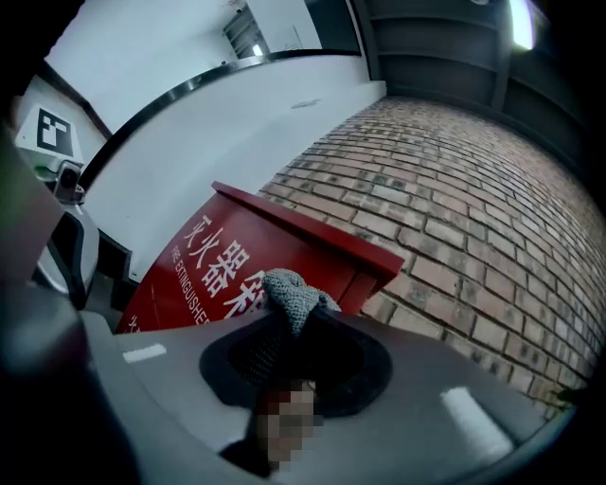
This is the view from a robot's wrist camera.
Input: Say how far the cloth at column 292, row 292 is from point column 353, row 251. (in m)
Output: 0.057
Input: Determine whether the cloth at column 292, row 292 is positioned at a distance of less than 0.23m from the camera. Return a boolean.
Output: true
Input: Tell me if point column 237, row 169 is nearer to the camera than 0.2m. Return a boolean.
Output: false
